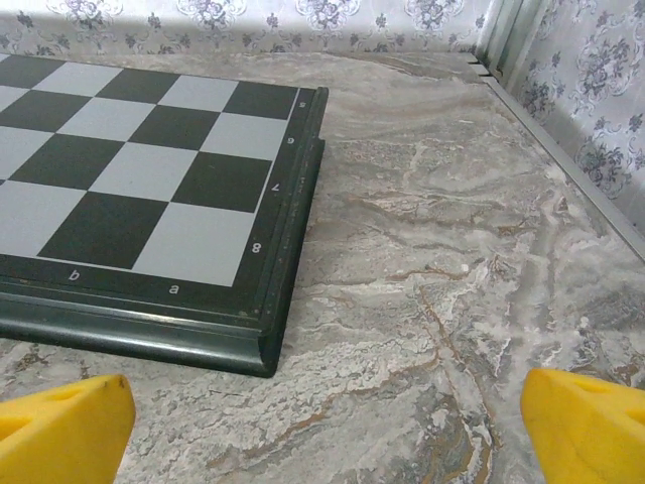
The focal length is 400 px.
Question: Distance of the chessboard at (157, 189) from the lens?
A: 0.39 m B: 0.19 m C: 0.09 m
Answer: B

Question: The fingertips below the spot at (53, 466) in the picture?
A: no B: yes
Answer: A

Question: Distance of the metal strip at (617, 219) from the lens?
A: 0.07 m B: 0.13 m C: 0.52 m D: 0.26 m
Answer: D

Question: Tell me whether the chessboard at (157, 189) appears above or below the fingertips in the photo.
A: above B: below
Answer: A

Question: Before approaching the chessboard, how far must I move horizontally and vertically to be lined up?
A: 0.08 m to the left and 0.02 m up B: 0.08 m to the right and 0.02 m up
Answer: A

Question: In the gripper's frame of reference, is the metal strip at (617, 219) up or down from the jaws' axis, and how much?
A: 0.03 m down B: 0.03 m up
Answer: A

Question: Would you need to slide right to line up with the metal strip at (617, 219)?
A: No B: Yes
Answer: B

